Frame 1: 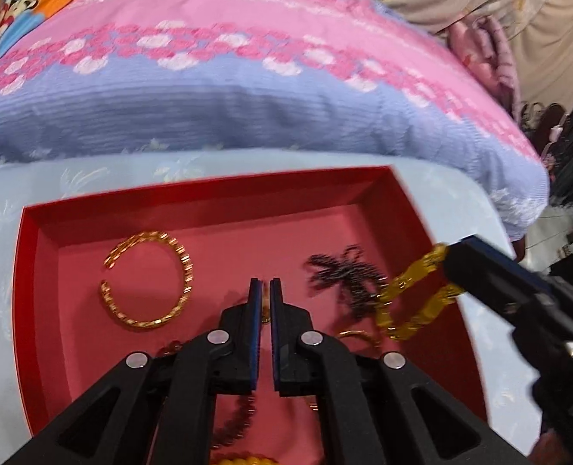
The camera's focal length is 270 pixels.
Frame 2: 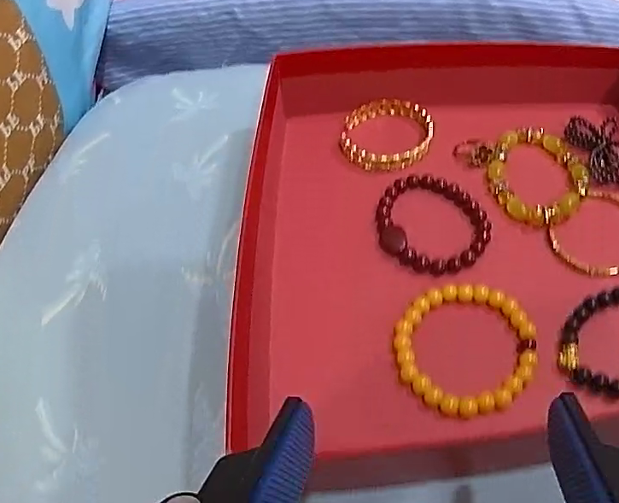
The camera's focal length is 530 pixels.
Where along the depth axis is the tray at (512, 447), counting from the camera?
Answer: 15cm
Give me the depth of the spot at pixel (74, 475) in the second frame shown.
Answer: 20cm
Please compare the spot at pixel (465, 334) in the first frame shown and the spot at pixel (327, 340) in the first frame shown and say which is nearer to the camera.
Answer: the spot at pixel (327, 340) in the first frame shown
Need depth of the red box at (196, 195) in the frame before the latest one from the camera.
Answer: 14cm
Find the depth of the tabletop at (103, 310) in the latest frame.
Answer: 26cm
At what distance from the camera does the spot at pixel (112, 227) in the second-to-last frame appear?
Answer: 13cm
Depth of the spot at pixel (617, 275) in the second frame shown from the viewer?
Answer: 23cm
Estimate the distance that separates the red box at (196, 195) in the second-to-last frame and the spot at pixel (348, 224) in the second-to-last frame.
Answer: 12cm
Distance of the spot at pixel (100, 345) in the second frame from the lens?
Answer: 24cm
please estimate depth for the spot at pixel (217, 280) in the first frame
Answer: 15cm
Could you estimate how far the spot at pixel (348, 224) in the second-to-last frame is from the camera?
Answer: 20cm
